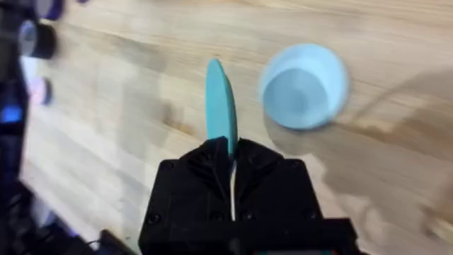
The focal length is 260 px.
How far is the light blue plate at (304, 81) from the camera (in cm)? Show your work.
Actual size: about 11.9 cm
Opposite edges: (259, 86), (348, 86)
Apparent size = 348 - 259 = 89 px
Depth = focal length * actual size / apparent size = 260 * 11.9 / 89 = 34.8 cm
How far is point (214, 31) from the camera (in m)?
0.427
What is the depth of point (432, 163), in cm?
28.7
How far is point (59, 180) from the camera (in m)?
0.703
